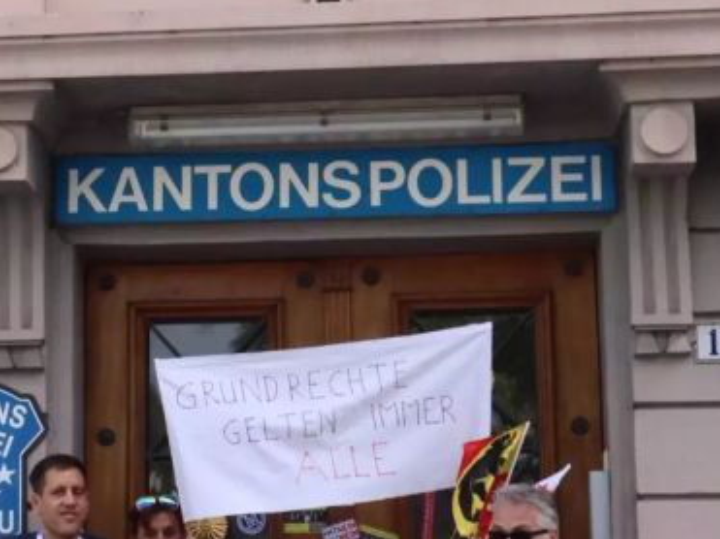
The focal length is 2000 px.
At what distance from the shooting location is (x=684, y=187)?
7621 millimetres

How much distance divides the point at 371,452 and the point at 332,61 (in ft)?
4.76

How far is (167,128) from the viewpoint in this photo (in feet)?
25.4

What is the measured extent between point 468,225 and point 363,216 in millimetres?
411

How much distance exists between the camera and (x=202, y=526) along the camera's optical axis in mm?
7199

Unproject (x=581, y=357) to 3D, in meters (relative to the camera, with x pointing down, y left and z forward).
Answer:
(0.35, -0.87, 8.02)

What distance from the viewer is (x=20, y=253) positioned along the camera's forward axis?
7722 mm

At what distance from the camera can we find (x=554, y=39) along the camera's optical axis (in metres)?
7.40

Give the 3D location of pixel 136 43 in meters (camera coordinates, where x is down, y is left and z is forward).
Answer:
(-0.84, 0.83, 7.42)

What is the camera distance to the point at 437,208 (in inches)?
308

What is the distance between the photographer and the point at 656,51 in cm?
737

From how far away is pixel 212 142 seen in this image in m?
7.77

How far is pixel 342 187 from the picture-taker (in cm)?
784

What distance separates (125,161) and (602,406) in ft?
6.90

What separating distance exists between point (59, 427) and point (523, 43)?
2302 mm

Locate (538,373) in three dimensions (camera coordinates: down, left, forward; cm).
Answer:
(41, -70, 805)

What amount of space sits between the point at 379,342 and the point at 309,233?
0.78 m

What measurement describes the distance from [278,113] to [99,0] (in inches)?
32.3
